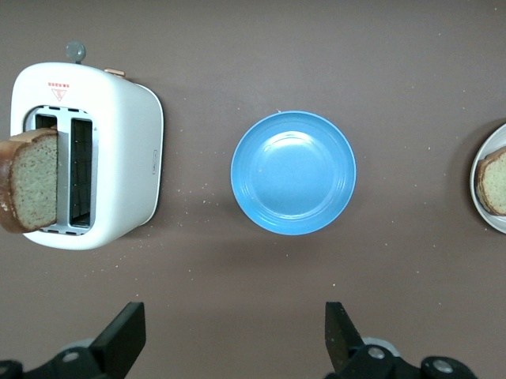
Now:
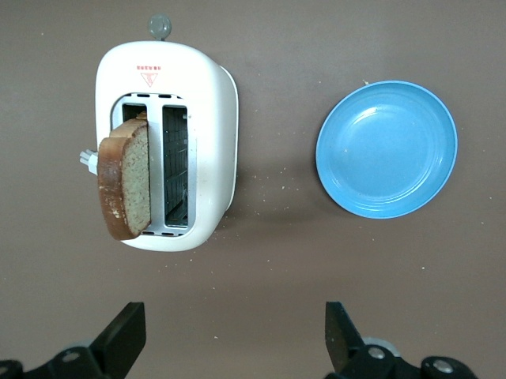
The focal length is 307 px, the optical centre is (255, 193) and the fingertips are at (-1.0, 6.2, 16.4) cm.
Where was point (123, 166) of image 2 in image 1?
[14, 165]
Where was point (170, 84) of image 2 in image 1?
[77, 99]
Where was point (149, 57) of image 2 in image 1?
[59, 76]
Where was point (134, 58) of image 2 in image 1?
[46, 76]
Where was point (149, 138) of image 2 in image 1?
[58, 145]
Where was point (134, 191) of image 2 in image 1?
[30, 189]
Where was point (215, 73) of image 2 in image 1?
[119, 93]
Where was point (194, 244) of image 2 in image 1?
[94, 243]
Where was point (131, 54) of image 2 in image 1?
[44, 73]
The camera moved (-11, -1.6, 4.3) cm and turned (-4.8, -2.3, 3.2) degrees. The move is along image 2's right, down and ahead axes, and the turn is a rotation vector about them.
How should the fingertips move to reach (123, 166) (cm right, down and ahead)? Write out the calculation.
Same point in image 1: (14, 165)
Lens distortion: small
With the camera's turn undone = (14, 165) rotated by (4.8, 2.3, -3.2) degrees = (29, 153)
Disparity in x = 29 − 123 = -94 px
Pixels from centre = 29 − 255 = -226 px
Depth = (focal length × move right − pixels from centre × move ahead) / disparity = (307 × (-11) − (-226) × 4.3) / (-94) = (-3377 − (-971.8)) / (-94) = -2405.2 / (-94) = 25.6 cm
Right of the camera = (x − centre x) × depth / focal length = (123 − 255) × 25.6 / 307 = -11.0 cm
Down from the camera = (y − centre y) × depth / focal length = (166 − 193) × 25.6 / 307 = -2.3 cm
Offset = (right, down, depth) − fingertips = (-11.0, -2.3, 25.6) − (-1.0, 6.2, 16.4) = (-10.0, -8.5, 9.2) cm
Between the fingers? no
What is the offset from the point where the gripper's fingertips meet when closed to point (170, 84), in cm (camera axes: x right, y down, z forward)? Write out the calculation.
Same point in image 1: (77, 99)
Lens distortion: small
With the camera's turn undone = (77, 99) rotated by (4.8, 2.3, -3.2) degrees = (83, 83)
Disparity in x = 83 − 170 = -87 px
Pixels from centre = 83 − 255 = -172 px
Depth = (focal length × move right − pixels from centre × move ahead) / disparity = (307 × (-11) − (-172) × 4.3) / (-87) = (-3377 − (-739.6)) / (-87) = -2637.4 / (-87) = 30.3 cm
Right of the camera = (x − centre x) × depth / focal length = (170 − 255) × 30.3 / 307 = -8.4 cm
Down from the camera = (y − centre y) × depth / focal length = (84 − 193) × 30.3 / 307 = -10.8 cm
Offset = (right, down, depth) − fingertips = (-8.4, -10.8, 30.3) − (-1.0, 6.2, 16.4) = (-7.4, -17.0, 13.9) cm
Between the fingers? no
